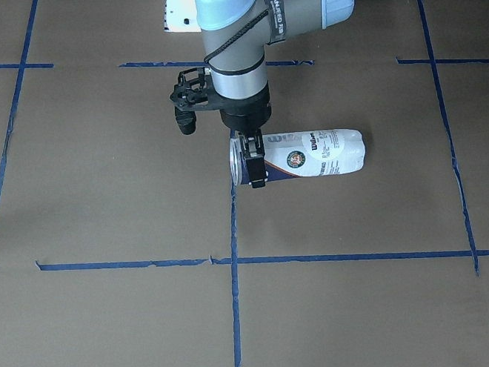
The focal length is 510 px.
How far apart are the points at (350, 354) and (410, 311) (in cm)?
12.0
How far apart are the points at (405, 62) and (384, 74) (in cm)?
5.3
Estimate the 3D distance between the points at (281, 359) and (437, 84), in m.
0.604
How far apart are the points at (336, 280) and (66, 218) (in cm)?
45.7
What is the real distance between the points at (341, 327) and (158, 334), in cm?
28.3
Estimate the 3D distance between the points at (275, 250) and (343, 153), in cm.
19.3
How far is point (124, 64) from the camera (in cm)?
98.0
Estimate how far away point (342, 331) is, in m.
0.792
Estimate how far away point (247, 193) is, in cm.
88.1
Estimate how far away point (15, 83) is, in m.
0.957
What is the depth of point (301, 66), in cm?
100.2
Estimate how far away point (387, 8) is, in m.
1.069
